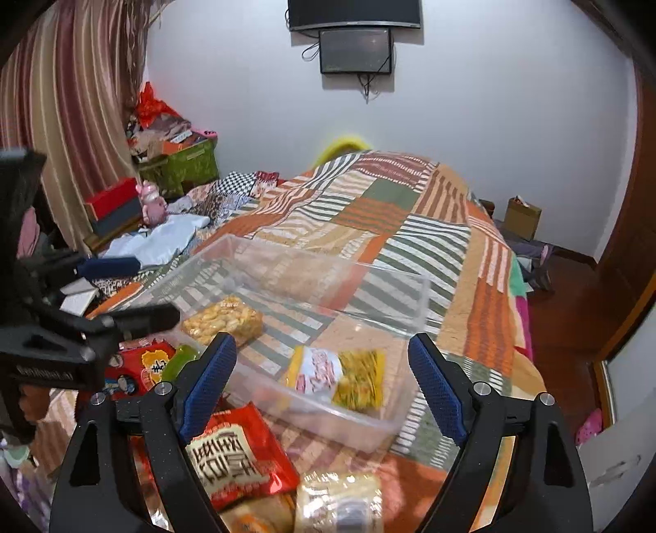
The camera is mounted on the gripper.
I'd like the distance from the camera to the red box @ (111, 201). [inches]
roughly 31.9in

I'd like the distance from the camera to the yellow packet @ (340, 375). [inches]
roughly 7.8in

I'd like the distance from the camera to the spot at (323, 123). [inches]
roughly 52.7in

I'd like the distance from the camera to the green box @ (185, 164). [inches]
roughly 52.8in

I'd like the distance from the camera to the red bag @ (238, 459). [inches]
roughly 4.9in

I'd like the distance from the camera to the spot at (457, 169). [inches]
roughly 49.5in

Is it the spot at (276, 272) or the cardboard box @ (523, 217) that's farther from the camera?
the cardboard box @ (523, 217)

